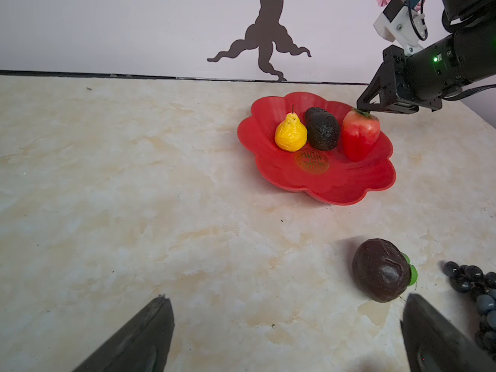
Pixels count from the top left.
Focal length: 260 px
Query: Dragging the fruit bowl at (x=338, y=180) to the right in the image: away from the centre or toward the centre?
1. away from the centre
2. toward the centre
Result: 1.
Query: Would a camera move just long enough to touch the dark wrinkled fruit at (x=381, y=270) be too short to touch the avocado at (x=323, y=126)?
1. no
2. yes
Result: 2.
Query: After exchanging the positions of the avocado and the dark wrinkled fruit at (x=381, y=270), would the camera see the dark wrinkled fruit at (x=381, y=270) as the more distant of the two?
1. no
2. yes
Result: 2.
Query: Plotting raw top-origin pixel (x, y) centers on a standard y-up chart, which point sits nearer the chart's bottom, the dark wrinkled fruit at (x=381, y=270) or the avocado?
1. the avocado
2. the dark wrinkled fruit
Result: 1.
